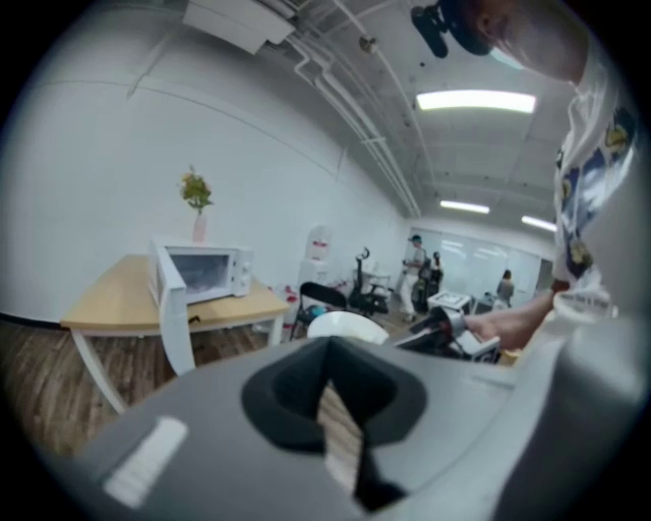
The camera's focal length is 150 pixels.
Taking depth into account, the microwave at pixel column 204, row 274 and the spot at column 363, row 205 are 283 centimeters apart.
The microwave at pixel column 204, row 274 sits 74 centimeters from the camera.
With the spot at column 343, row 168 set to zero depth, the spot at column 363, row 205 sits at 61 centimeters.
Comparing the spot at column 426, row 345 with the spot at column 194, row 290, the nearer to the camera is the spot at column 426, row 345.
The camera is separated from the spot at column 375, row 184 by 309 centimeters.
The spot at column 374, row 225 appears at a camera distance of 337 centimeters.
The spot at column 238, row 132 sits 110 centimeters from the camera.
